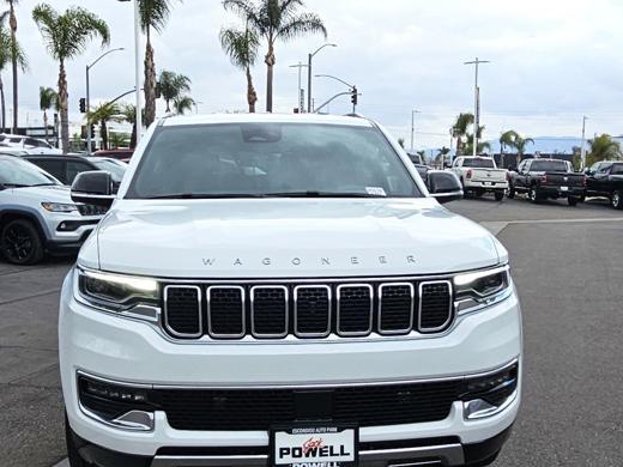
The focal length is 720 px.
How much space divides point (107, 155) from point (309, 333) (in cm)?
2644

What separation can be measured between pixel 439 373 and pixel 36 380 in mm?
3475

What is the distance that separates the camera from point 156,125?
4723 millimetres

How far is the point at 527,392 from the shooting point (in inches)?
200

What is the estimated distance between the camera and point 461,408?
285 centimetres

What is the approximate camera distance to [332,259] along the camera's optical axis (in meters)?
2.80

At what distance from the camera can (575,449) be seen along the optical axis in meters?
4.08

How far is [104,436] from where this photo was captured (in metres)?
2.76

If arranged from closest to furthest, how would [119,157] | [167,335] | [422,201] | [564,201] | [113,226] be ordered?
[167,335] < [113,226] < [422,201] < [119,157] < [564,201]

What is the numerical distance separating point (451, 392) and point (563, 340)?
4.17 m

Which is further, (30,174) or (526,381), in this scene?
(30,174)

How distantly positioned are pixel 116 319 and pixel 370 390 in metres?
1.02

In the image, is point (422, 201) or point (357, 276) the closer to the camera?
point (357, 276)

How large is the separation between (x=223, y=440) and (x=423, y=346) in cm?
84

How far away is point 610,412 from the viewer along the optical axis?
15.4ft

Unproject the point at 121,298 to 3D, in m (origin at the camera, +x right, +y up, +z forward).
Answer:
(-0.75, -0.26, 2.81)

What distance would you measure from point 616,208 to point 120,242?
30.0 meters

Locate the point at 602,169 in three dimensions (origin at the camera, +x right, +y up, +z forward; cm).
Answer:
(1262, 278, 3182)

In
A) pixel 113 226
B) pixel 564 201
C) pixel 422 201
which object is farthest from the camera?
pixel 564 201

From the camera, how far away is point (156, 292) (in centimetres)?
275

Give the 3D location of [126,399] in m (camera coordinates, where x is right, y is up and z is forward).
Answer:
(-0.71, -0.63, 2.73)

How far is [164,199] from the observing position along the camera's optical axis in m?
3.93

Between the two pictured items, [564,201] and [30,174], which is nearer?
[30,174]
